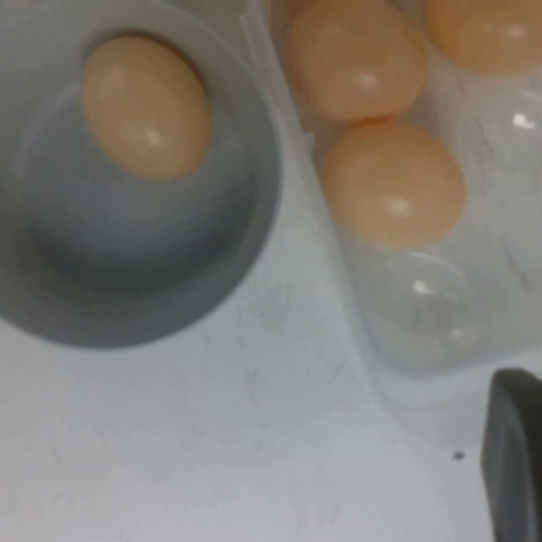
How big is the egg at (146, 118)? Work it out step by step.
True span ≈ 5.2 cm
Edges: (146, 38), (146, 178)
Apparent span = 178 − 38 = 140 px
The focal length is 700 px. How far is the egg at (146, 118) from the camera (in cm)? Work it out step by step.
Depth = focal length × true span / apparent span = 700 × 5.2 / 140 = 26.0 cm
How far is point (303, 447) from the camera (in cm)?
28.6
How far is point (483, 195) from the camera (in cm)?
28.2
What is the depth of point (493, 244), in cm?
28.4
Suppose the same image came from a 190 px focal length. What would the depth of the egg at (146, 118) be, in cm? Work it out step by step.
Depth = focal length × true span / apparent span = 190 × 5.2 / 140 = 7.1 cm
